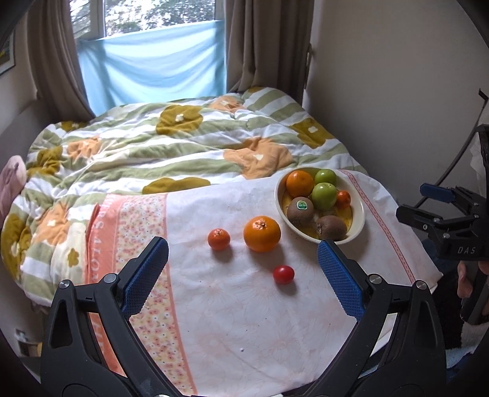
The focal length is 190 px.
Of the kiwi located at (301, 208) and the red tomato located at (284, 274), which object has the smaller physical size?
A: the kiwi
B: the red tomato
B
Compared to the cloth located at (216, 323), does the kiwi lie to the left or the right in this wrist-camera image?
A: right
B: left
A
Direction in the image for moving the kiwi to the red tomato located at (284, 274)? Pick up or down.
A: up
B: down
B
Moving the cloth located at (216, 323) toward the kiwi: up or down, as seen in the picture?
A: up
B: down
A
